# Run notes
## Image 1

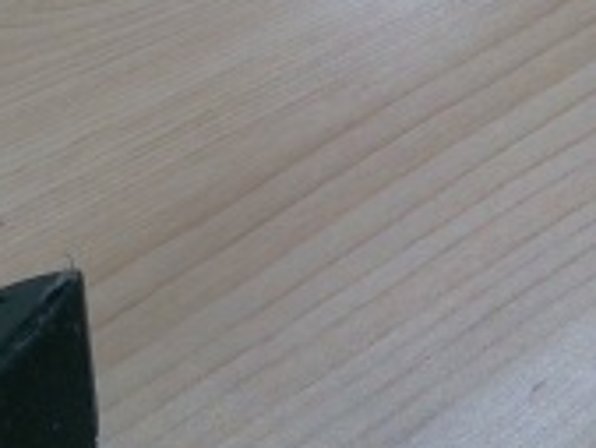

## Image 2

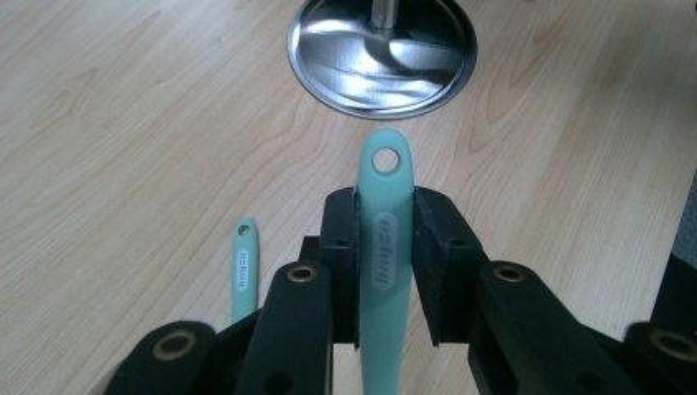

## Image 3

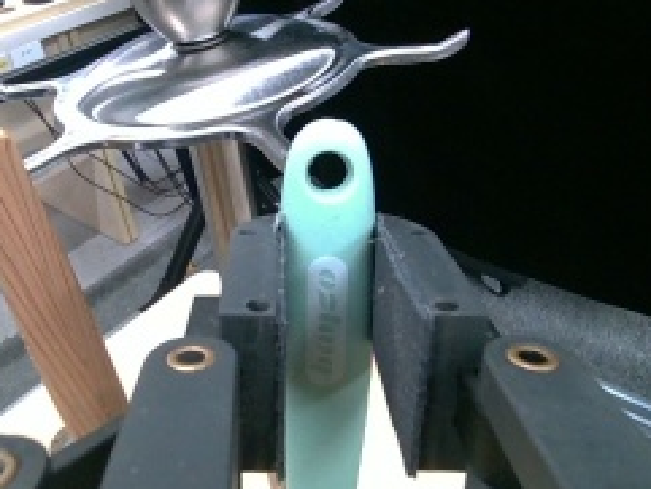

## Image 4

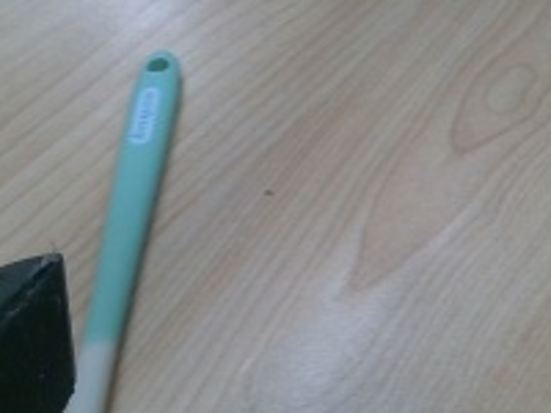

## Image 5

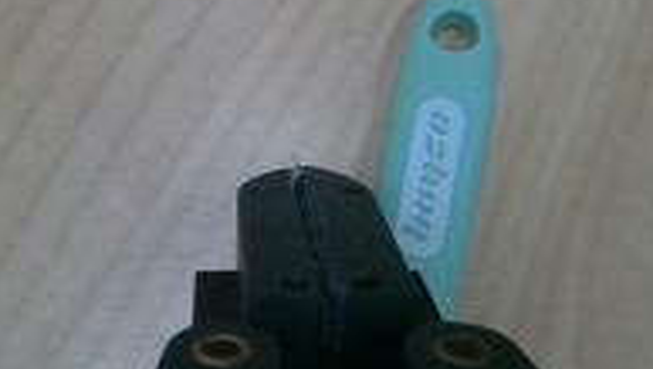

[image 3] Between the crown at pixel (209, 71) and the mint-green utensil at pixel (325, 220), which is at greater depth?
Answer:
crown
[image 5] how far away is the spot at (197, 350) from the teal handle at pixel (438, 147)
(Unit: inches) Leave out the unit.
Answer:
1.8
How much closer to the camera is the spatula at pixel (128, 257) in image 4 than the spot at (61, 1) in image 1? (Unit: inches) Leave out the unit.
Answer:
3.3
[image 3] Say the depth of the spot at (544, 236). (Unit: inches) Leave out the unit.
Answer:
50.7
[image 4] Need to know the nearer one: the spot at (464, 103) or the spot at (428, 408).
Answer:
spot at (428, 408)
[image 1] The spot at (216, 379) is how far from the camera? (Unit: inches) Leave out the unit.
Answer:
6.6
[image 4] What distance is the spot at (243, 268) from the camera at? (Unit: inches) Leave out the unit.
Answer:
6.4
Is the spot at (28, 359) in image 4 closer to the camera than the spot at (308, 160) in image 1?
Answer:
yep
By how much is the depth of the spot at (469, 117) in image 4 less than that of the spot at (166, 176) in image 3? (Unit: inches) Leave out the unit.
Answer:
69.2
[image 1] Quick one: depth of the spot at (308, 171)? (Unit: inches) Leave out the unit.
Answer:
7.7
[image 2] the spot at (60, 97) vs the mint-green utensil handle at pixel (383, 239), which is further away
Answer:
spot at (60, 97)
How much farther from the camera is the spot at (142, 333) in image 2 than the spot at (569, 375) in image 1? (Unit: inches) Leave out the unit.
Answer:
1.8
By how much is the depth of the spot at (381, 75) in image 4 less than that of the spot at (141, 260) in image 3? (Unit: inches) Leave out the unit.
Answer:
57.9
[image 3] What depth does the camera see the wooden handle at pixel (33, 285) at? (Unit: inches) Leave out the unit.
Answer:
5.2
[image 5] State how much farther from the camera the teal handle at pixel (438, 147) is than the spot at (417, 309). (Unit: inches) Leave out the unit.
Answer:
0.9
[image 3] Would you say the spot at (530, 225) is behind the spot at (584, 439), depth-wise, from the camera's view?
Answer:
yep
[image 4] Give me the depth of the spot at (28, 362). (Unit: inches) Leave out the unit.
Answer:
3.1
